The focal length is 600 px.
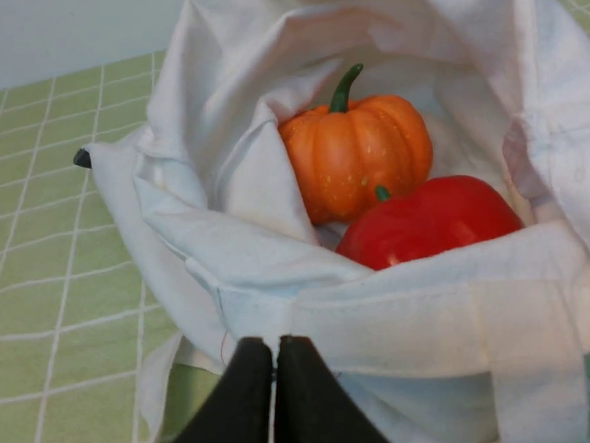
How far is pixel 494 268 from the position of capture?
17.1 cm

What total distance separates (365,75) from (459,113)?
0.053 metres

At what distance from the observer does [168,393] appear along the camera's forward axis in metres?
0.273

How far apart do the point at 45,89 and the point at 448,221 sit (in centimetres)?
42.4

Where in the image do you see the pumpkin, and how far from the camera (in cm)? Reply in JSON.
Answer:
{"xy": [360, 150], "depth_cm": 28.0}

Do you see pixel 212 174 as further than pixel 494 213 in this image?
Yes

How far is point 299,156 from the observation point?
0.937ft

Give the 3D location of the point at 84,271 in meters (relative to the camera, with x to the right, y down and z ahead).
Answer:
(-0.123, 0.029, 0.346)

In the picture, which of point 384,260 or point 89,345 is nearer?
point 384,260

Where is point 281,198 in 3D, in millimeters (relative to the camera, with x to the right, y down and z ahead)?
(-6, -10, 258)

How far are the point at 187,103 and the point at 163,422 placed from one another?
0.144 m

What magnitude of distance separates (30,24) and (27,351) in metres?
0.317

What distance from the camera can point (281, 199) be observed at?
258mm

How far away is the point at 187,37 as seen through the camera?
28.2 centimetres

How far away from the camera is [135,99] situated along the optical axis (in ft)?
1.588

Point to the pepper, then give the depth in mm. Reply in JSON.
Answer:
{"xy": [432, 220], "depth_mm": 232}

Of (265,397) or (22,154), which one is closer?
(265,397)

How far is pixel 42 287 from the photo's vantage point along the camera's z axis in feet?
1.123

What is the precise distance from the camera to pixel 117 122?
464 millimetres
